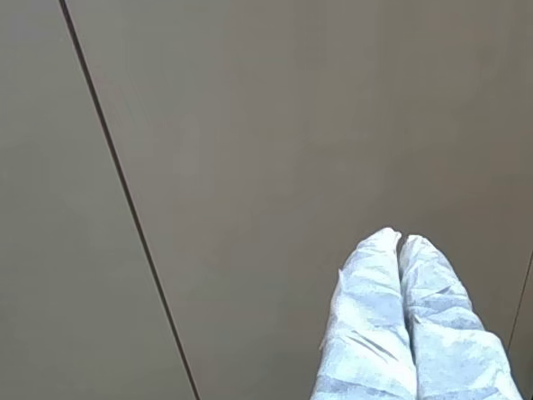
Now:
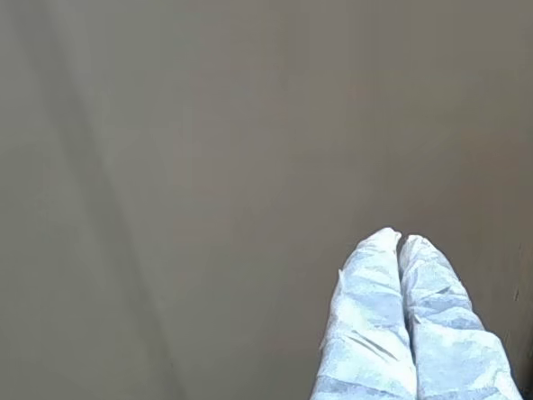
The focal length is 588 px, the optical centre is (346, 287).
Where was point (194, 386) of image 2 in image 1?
[209, 378]
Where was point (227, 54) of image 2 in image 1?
[247, 50]
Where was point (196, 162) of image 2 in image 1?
[215, 157]
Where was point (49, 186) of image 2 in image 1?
[71, 178]
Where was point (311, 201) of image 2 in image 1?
[327, 197]
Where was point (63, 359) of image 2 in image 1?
[81, 350]
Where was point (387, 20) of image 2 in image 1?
[406, 17]
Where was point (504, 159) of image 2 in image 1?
[521, 157]
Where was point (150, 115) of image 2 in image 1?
[171, 110]
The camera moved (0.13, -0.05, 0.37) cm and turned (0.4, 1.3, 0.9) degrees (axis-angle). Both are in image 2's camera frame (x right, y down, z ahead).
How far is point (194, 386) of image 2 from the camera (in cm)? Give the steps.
Match in image 1: (209, 378)
Lens distortion: small
With the camera's turn undone = (209, 378) rotated by (-0.4, -1.3, -0.9) degrees = (196, 385)
Parallax in x = 196 - 194 = 2 px, too small to triangulate
Depth by eye ~ 77.7 cm
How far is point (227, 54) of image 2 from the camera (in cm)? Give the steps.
Match in image 1: (247, 50)
Lens distortion: small
With the camera's turn undone = (247, 50) rotated by (-0.4, -1.3, -0.9) degrees = (230, 55)
Parallax in x = 230 - 227 = 3 px, too small to triangulate
Depth by eye ~ 48.3 cm
